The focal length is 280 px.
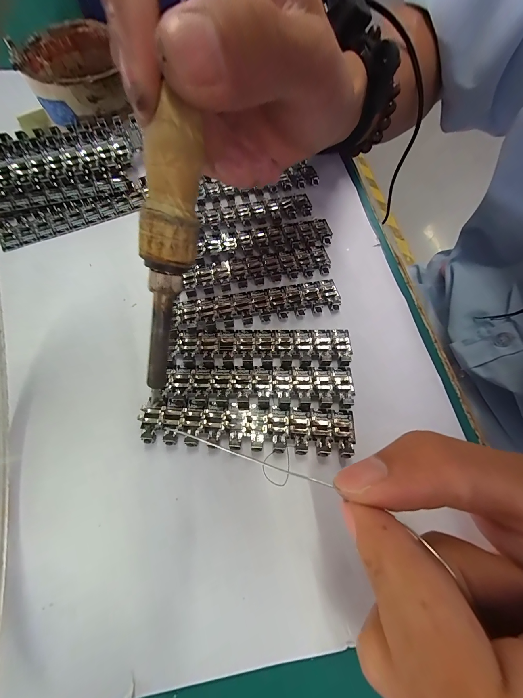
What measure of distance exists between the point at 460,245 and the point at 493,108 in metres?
0.12

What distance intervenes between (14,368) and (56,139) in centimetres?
16.5

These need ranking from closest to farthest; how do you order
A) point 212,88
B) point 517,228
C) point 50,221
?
point 212,88 → point 50,221 → point 517,228

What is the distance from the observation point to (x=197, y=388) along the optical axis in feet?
0.51

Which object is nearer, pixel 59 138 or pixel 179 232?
pixel 179 232

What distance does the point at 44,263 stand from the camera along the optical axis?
0.19 metres

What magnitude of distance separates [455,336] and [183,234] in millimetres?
307

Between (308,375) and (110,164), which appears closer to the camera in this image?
(308,375)

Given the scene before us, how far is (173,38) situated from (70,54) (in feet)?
0.83

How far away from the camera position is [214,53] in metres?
0.08

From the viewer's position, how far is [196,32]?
0.07 meters

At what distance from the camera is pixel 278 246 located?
0.19 m

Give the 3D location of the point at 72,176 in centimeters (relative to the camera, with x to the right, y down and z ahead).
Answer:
(-13.2, -12.0, 19.4)

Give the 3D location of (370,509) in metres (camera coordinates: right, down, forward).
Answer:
(0.031, 0.045, 0.079)

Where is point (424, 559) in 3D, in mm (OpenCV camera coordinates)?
(37, 48, 63)

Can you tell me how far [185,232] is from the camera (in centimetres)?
9.8

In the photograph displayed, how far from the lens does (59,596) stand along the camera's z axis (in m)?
0.12

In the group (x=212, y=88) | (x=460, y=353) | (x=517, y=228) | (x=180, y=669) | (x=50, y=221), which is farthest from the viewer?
(x=460, y=353)

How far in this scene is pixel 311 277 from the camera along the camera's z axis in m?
0.18

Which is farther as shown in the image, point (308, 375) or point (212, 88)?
point (308, 375)

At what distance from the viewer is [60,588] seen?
12.1 centimetres

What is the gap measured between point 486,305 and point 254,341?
0.856 ft

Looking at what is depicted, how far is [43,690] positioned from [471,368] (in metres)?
0.36
